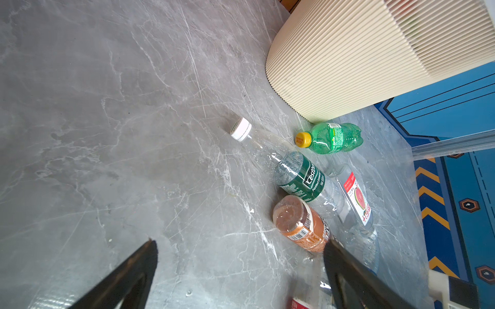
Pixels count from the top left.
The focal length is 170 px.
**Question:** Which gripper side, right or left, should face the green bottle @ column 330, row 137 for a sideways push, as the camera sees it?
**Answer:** right

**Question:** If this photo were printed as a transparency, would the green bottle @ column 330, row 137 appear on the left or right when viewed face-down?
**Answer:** left

